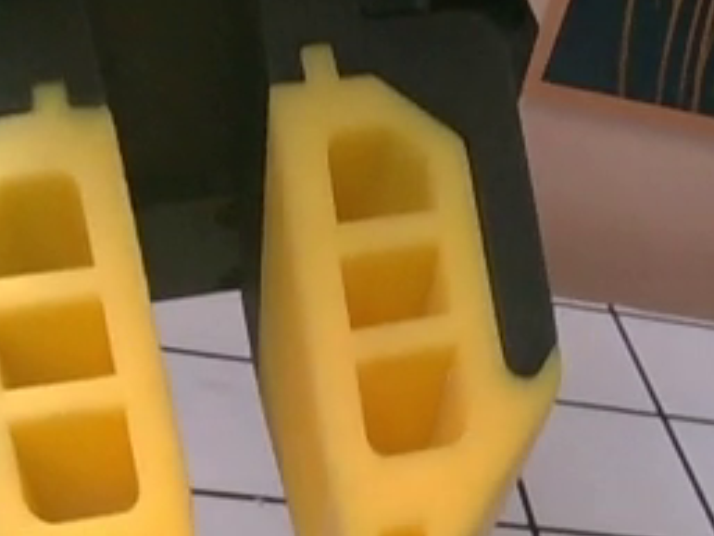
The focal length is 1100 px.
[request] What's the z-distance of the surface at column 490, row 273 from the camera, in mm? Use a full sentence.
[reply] The depth of the surface at column 490, row 273 is 115 mm.
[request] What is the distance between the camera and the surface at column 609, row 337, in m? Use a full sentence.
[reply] Seen from the camera, the surface at column 609, row 337 lies at a depth of 0.664 m.
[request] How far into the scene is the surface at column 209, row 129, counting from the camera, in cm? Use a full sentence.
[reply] The camera sees the surface at column 209, row 129 at a depth of 14.6 cm.
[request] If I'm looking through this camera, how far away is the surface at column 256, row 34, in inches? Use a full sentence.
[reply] In camera coordinates, the surface at column 256, row 34 has a depth of 4.8 in.
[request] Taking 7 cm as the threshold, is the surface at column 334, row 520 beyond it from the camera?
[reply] Yes
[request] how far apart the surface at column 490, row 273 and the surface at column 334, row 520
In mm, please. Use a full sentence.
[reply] The surface at column 490, row 273 and the surface at column 334, row 520 sit about 30 mm from each other.
